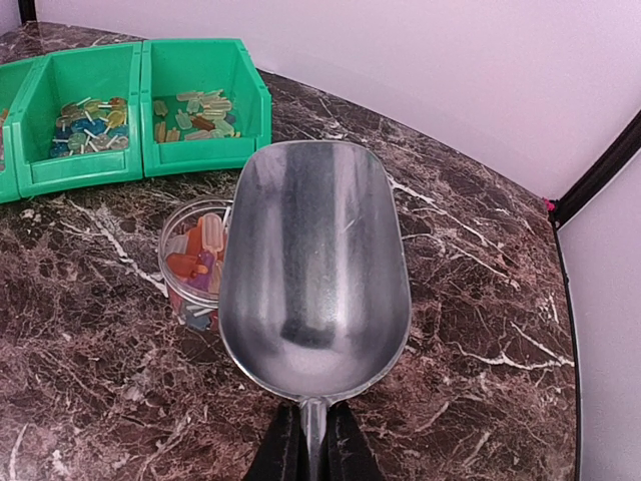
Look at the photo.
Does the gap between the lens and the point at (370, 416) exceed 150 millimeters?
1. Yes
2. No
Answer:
1
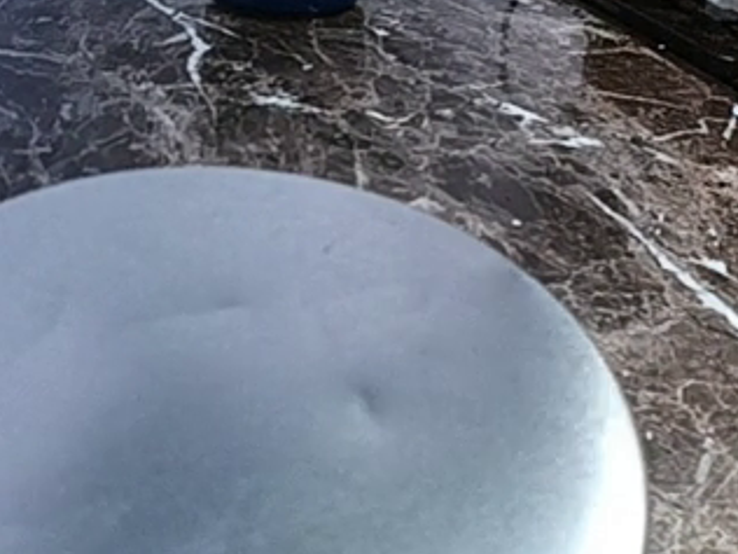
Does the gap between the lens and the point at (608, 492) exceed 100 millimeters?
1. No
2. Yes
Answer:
1
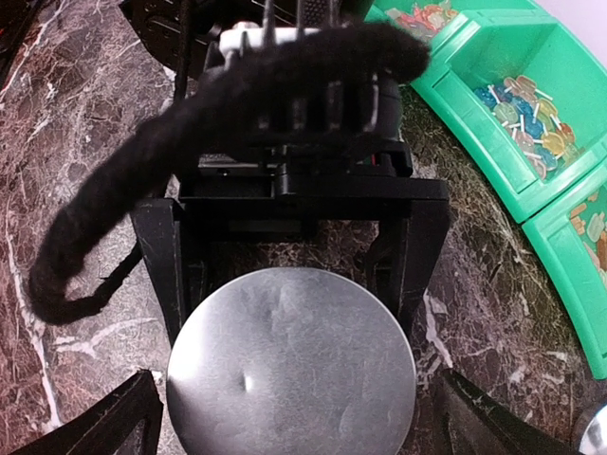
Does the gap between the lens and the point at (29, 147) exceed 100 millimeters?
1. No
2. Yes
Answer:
2
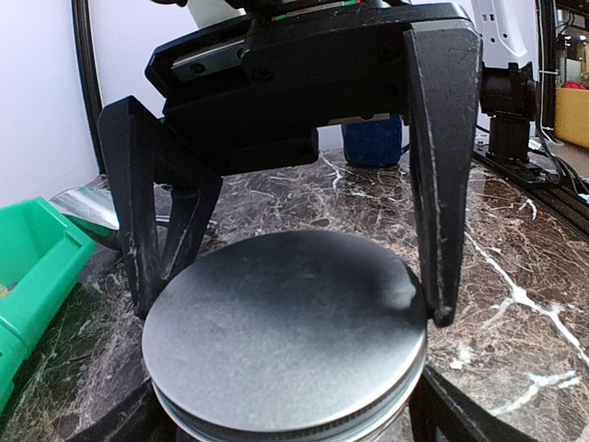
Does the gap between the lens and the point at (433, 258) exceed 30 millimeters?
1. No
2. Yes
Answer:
2
